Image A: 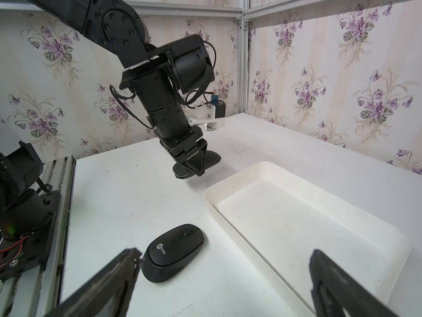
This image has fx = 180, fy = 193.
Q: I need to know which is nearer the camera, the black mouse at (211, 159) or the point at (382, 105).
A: The black mouse at (211, 159).
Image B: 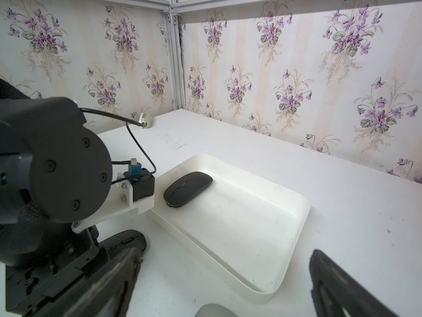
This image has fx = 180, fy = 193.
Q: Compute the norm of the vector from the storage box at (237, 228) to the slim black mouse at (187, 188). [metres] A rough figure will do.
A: 0.12 meters.
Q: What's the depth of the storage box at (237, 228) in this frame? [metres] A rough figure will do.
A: 0.31 meters.
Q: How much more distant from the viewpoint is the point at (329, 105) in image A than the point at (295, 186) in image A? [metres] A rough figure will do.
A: 0.21 meters.
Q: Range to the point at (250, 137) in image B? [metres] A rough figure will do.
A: 0.63 meters.
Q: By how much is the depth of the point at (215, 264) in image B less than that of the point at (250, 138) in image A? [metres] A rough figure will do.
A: 0.39 meters.
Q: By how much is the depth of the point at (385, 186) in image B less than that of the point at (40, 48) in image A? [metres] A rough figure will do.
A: 0.10 meters.
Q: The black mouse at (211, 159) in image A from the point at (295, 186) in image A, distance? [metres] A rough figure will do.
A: 0.19 meters.
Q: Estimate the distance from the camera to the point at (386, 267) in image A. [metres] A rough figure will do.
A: 0.24 meters.
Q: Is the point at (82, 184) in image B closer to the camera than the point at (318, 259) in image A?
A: No.
